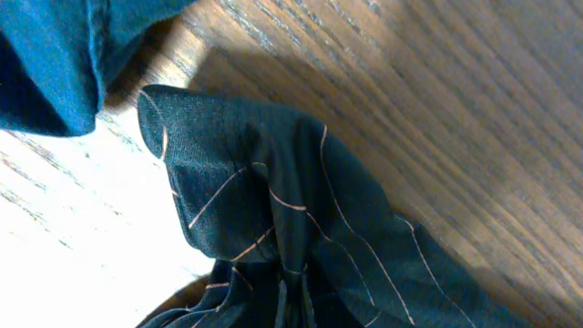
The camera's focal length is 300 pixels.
[INFO] depth of the spot at (556, 216): 8.8 cm.
[INFO] depth of the spot at (27, 220): 9.4 cm.
[INFO] depth of the spot at (186, 77): 7.9 cm.
